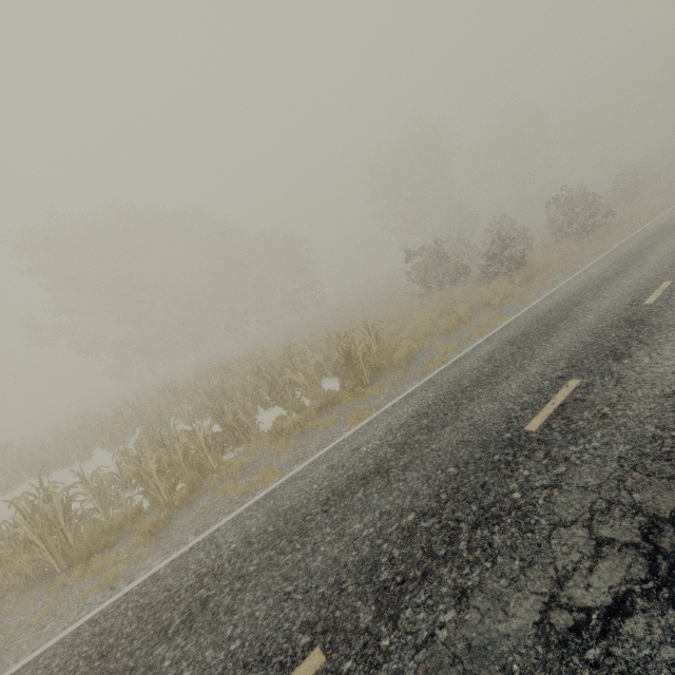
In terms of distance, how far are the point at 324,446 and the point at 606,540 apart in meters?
5.51

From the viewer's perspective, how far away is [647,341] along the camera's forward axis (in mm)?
6566

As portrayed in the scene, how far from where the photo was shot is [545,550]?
11.3 feet

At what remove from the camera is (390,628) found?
3260mm

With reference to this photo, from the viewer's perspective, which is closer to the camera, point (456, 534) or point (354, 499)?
point (456, 534)

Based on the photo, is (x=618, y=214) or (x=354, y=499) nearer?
(x=354, y=499)

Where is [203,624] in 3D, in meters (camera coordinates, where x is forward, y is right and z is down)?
(4.12, -1.64, 3.51)

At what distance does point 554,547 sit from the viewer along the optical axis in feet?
11.2

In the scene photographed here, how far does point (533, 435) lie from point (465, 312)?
33.8ft

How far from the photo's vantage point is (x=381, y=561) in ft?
13.2

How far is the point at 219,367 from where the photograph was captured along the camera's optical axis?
18.5 m

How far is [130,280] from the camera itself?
28.3 metres

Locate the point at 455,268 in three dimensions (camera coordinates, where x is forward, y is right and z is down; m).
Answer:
(21.12, 7.36, -4.32)

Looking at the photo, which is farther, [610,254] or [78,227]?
[78,227]

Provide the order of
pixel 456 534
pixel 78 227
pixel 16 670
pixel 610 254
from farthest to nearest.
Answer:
1. pixel 78 227
2. pixel 610 254
3. pixel 16 670
4. pixel 456 534

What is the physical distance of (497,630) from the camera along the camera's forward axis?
2.93m

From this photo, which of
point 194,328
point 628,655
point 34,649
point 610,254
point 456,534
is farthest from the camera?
point 194,328

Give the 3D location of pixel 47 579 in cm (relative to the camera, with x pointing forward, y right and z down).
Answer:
(695, -596, 498)

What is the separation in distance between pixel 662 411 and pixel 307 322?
30.6 meters

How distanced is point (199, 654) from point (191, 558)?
200 centimetres
